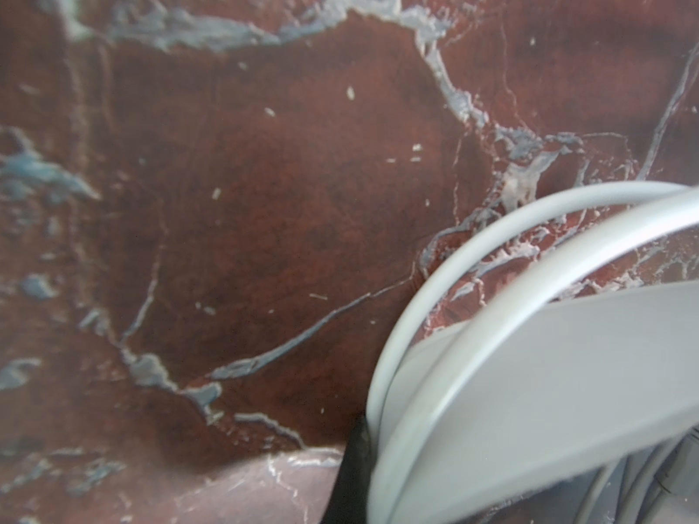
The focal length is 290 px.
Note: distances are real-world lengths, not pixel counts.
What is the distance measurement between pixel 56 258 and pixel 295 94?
0.195ft

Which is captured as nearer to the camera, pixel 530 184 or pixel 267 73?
pixel 267 73

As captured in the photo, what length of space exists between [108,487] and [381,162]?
0.10 metres

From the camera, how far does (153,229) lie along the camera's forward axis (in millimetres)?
69

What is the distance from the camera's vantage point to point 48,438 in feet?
0.24

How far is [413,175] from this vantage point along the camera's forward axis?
8.1 centimetres

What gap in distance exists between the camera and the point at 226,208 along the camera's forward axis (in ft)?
0.24

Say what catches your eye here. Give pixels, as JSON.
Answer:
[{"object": "white headset", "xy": [593, 385]}]

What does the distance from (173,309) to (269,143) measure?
1.71 inches

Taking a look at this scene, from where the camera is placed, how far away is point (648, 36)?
90 mm

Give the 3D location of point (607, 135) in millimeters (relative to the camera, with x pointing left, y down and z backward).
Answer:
(-91, -42, -95)

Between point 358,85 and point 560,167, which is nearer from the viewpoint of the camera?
point 358,85

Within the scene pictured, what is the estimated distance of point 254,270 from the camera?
77 mm

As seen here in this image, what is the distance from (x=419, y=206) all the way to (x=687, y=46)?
118 mm

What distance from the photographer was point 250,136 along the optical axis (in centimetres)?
6.9

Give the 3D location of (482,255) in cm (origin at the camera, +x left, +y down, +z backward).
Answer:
(-4.1, -0.2, -8.6)

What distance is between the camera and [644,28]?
0.09 metres

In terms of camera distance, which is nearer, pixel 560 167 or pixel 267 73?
pixel 267 73
